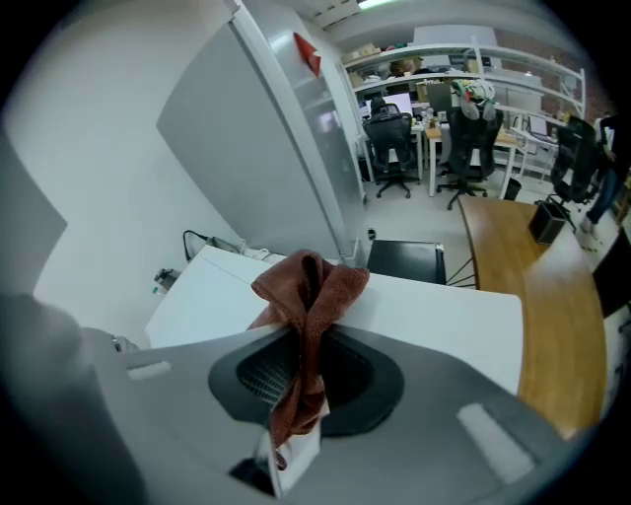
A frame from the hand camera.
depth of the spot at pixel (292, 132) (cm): 30
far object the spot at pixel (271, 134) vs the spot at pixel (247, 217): spot at pixel (247, 217)
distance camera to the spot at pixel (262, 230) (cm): 64
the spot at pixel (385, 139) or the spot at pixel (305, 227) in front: spot at pixel (305, 227)
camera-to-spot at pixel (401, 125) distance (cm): 104
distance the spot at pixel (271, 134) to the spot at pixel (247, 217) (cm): 37
